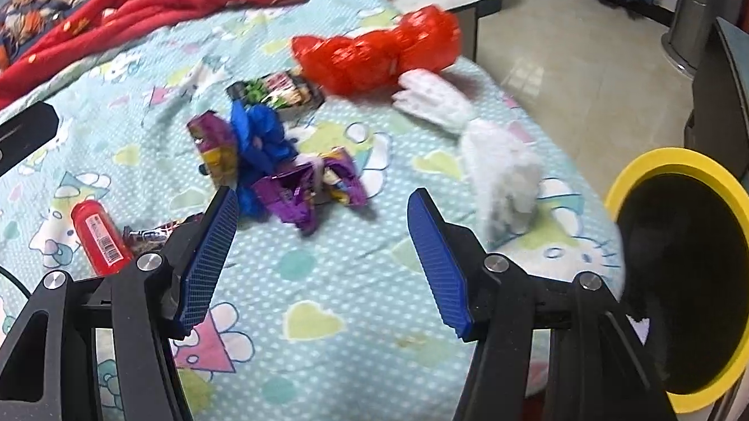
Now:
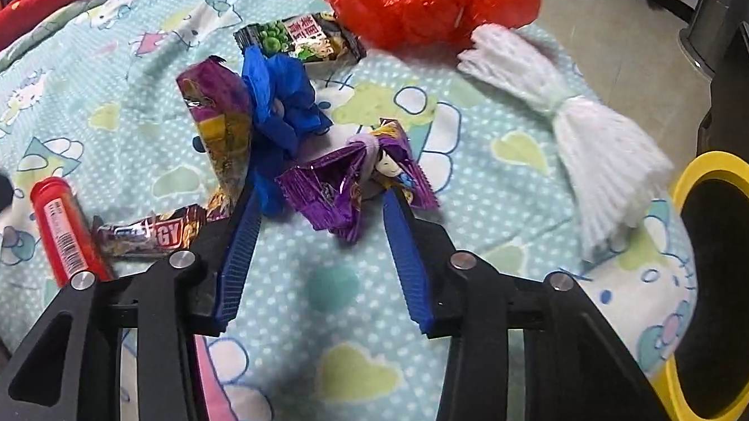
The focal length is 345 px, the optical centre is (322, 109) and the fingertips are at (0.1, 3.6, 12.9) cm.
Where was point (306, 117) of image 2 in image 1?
[279, 149]
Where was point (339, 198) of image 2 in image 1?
[296, 199]
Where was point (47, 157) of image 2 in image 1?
[80, 187]
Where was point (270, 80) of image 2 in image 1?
[248, 124]
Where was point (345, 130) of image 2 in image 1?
[308, 157]
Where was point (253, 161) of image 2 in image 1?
[240, 178]
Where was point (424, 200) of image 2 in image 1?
[359, 201]
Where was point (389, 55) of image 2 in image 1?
[343, 100]
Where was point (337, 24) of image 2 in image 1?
[304, 78]
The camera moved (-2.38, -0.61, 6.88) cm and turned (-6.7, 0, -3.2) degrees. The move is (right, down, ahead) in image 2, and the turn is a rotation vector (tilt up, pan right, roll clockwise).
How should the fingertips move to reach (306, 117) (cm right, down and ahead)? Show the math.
Match in image 1: (279, 149)
Lens distortion: small
Without the rotation = (279, 149) rotated by (6.7, 0, 3.2) degrees = (278, 106)
Disparity in x = 278 - 306 = -28 px
Pixels from centre = 278 - 322 = -44 px
Depth = (focal length * move right - pixels from centre * move ahead) / disparity = (345 * (-2.38) - (-44) * 6.88) / (-28) = (-821.1 - (-302.72)) / (-28) = -518.38 / (-28) = 18.5 cm
Right of the camera = (x - centre x) * depth / focal length = (306 - 322) * 18.5 / 345 = -0.9 cm
Down from the camera = (y - centre y) * depth / focal length = (117 - 109) * 18.5 / 345 = 0.4 cm
Offset = (right, down, depth) - fingertips = (-0.9, 0.4, 18.5) - (0.1, 3.6, 12.9) = (-1.0, -3.2, 5.6) cm
Between the fingers? no
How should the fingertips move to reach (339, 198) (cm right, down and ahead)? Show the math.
Match in image 1: (296, 199)
Lens distortion: small
Without the rotation = (296, 199) rotated by (6.7, 0, 3.2) degrees = (293, 155)
Disparity in x = 293 - 339 = -46 px
Pixels from centre = 293 - 322 = -29 px
Depth = (focal length * move right - pixels from centre * move ahead) / disparity = (345 * (-2.38) - (-29) * 6.88) / (-46) = (-821.1 - (-199.52)) / (-46) = -621.58 / (-46) = 13.5 cm
Right of the camera = (x - centre x) * depth / focal length = (339 - 322) * 13.5 / 345 = 0.7 cm
Down from the camera = (y - centre y) * depth / focal length = (198 - 109) * 13.5 / 345 = 3.5 cm
Offset = (right, down, depth) - fingertips = (0.7, 3.5, 13.5) - (0.1, 3.6, 12.9) = (0.6, -0.1, 0.6) cm
Between the fingers? maybe
